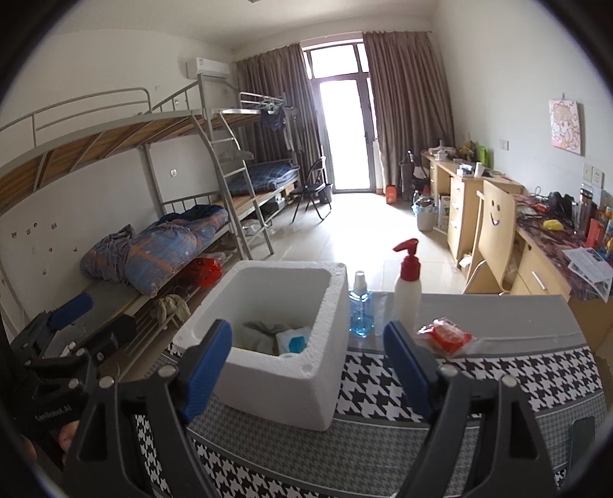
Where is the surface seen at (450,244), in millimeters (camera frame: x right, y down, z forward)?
(1262, -146, 1789)

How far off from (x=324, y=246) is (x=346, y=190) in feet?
6.04

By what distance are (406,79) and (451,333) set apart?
3595 millimetres

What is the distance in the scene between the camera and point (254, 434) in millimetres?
258

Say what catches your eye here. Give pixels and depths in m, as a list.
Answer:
- white-and-blue soft pack (293, 341): 0.241 m
- blue bottle (360, 310): 0.364 m
- white pump bottle (408, 291): 0.278 m
- grey cloth (257, 331): 0.309 m
- red packet (444, 337): 0.322 m

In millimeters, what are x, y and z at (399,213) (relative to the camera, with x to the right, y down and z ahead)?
(1158, -595, 2741)

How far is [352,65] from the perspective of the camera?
2612 mm

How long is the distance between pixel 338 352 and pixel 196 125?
72.65 inches

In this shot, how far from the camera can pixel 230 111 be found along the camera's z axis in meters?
1.79

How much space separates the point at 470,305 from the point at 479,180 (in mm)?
1362

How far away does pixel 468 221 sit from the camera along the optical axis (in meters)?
1.42

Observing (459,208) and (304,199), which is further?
(304,199)

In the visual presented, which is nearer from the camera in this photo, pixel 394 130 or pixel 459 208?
pixel 459 208

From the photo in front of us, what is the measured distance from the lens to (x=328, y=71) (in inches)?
108.57

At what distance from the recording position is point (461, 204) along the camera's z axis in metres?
1.43

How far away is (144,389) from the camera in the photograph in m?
0.06

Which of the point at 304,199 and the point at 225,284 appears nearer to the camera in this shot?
the point at 225,284

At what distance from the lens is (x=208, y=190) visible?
2.98 m
